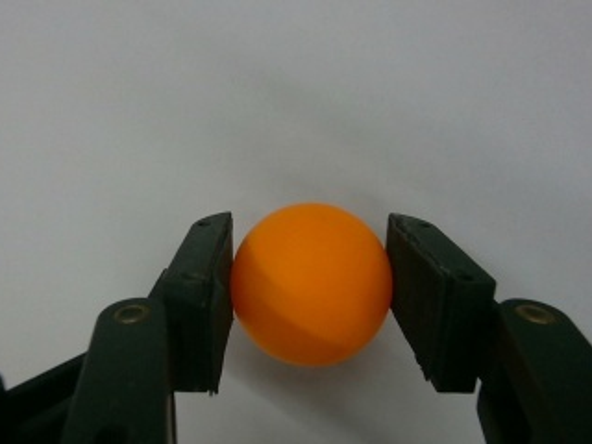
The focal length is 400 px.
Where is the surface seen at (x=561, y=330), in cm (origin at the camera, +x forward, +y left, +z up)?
(6.4, -4.1, -1.7)

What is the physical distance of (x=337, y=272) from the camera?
8.0cm

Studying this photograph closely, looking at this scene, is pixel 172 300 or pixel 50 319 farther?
pixel 50 319

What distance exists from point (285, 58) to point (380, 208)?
0.068m

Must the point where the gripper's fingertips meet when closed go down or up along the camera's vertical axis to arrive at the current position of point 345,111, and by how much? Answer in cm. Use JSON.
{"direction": "up", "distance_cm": 4.7}

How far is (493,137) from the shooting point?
14.9 cm

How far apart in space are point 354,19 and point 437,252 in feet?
0.389

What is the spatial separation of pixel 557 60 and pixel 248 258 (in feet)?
0.499

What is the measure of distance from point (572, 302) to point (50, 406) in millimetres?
149

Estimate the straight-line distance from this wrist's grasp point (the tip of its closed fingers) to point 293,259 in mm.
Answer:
33

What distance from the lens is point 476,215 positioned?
141 mm

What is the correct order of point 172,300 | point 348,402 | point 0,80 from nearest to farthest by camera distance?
1. point 172,300
2. point 348,402
3. point 0,80

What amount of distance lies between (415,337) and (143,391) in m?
0.055

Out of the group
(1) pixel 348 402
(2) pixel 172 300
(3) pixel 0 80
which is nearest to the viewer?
(2) pixel 172 300

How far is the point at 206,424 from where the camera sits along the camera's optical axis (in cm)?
11.7

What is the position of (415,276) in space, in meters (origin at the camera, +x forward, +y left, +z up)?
(0.082, -0.024, -0.011)

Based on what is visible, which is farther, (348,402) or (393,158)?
(393,158)

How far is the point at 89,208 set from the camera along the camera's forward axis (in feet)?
0.435

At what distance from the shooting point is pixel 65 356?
0.392 ft

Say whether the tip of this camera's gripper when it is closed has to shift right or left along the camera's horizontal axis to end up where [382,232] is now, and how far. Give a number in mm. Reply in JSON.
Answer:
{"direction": "right", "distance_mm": 25}

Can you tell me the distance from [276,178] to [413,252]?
6.8 centimetres

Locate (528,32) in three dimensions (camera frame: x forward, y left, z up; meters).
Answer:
(0.163, -0.092, 0.075)

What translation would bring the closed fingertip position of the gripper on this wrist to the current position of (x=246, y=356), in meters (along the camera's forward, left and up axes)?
(0.010, 0.018, -0.035)

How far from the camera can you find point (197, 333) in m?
0.068

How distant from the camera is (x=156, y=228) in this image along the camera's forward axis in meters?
0.132

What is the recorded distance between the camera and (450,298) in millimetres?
70
